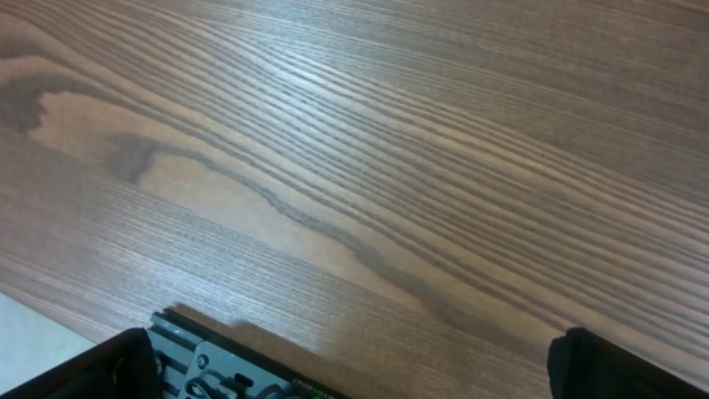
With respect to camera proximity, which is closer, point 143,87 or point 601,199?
point 601,199

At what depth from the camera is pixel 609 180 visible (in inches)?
11.52

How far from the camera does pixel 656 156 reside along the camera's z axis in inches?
11.30

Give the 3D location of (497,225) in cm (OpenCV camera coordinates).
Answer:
(10.5, 1.9, 30.7)

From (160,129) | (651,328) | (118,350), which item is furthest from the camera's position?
(160,129)

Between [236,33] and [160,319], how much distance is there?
24.3 cm

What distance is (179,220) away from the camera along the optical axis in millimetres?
358

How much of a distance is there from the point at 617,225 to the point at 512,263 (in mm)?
76

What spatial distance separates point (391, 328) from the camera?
0.32 meters

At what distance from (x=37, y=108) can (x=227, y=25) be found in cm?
20.2

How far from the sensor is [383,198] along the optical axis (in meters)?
0.33

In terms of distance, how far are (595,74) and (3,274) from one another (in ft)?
1.75

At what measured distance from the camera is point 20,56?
1.309 feet

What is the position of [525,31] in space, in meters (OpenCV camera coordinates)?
(0.126, -0.123, 0.308)

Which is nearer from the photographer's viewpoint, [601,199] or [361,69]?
[601,199]

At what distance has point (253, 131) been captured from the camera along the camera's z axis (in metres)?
0.35

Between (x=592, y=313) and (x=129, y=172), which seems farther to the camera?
(x=129, y=172)

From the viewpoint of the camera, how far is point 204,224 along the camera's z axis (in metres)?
0.35

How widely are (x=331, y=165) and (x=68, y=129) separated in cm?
25.1

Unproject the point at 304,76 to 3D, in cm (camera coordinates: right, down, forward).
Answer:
(-4.0, -9.9, 34.1)

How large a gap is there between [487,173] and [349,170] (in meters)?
0.10

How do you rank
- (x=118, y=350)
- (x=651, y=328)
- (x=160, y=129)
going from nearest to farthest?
(x=118, y=350), (x=651, y=328), (x=160, y=129)

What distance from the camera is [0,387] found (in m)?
0.39
